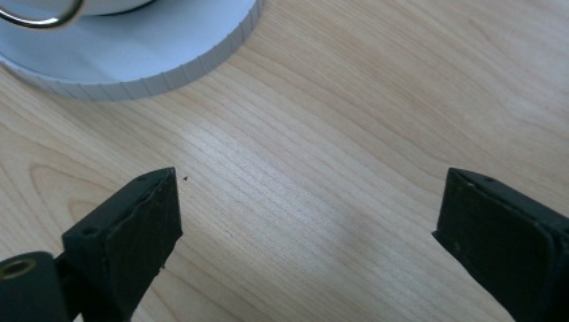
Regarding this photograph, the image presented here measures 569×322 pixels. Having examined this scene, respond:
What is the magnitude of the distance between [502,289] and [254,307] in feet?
0.306

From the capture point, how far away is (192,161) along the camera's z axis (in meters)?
0.146

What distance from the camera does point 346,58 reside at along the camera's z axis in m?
0.171

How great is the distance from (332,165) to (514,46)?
14.4 cm

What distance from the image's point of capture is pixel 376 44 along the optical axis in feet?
0.574

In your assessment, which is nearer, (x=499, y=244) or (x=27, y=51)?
(x=499, y=244)

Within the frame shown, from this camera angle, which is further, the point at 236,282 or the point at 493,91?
the point at 493,91

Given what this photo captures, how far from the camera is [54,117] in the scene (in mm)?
149

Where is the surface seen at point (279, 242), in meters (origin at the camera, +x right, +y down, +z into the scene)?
(-0.002, 0.038, 0.136)

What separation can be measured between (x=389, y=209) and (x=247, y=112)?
0.088 metres

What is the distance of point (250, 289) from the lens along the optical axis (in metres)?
0.129

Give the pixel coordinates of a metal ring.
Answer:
[40,16]

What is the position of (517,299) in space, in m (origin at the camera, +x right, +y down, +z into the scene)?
(0.053, 0.032, 0.066)

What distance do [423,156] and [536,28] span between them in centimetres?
12.5

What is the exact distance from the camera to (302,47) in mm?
171

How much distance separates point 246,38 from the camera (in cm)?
17.0

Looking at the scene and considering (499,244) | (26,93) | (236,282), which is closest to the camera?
(499,244)

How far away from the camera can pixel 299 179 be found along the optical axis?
5.76 inches
